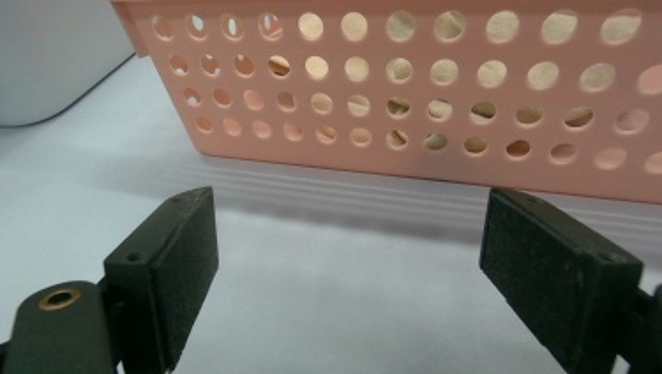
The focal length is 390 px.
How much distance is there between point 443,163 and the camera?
0.157 metres

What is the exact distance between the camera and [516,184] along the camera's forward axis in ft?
0.514

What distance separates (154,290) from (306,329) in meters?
0.069

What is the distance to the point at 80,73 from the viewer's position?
0.248 m

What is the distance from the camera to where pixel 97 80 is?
10.38 inches

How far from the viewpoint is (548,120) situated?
132mm

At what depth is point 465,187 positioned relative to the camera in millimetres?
164

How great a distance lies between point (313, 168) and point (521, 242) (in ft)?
0.379

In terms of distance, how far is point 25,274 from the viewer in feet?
0.496

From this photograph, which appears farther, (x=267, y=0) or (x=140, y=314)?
(x=267, y=0)

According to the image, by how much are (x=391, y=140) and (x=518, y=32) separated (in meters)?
0.059

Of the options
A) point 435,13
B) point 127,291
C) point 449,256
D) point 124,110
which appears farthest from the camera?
point 124,110

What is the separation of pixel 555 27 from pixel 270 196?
0.393ft

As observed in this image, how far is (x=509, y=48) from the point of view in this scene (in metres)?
0.118

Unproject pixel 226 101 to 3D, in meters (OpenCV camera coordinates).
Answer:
(-0.045, -0.037, 0.166)

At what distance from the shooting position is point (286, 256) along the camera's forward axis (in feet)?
0.482

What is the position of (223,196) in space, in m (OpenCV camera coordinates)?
(-0.049, 0.005, 0.174)

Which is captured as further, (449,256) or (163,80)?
(163,80)

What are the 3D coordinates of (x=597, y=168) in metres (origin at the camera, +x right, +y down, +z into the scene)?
(0.096, -0.007, 0.141)

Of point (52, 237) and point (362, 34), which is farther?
point (52, 237)

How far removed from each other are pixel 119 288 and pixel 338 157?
116 millimetres

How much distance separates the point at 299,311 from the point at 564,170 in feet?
0.361

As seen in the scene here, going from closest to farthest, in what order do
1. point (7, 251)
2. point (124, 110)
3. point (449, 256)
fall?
point (449, 256)
point (7, 251)
point (124, 110)
